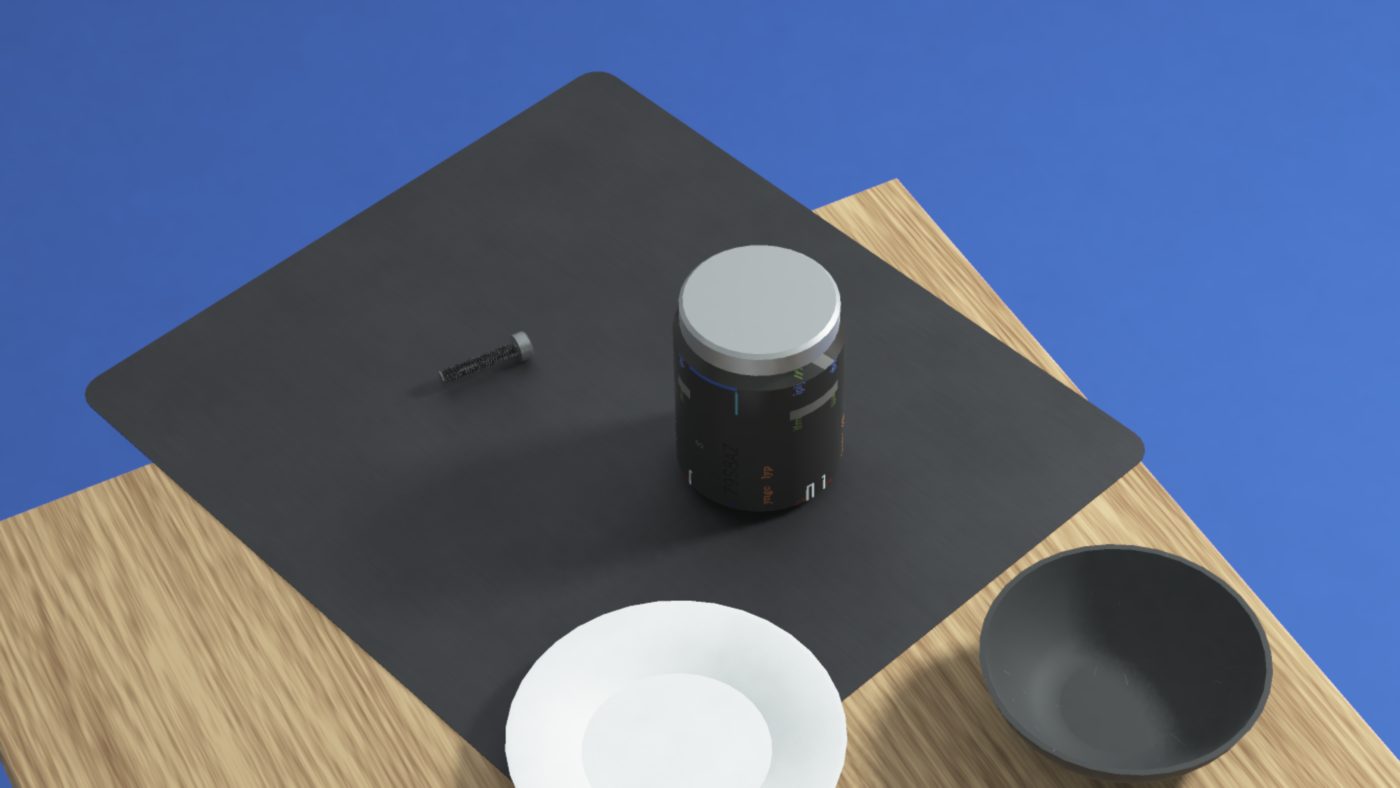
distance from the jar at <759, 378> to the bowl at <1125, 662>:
22 centimeters
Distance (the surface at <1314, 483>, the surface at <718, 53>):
70 centimeters
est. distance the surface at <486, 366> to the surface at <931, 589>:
27 centimeters
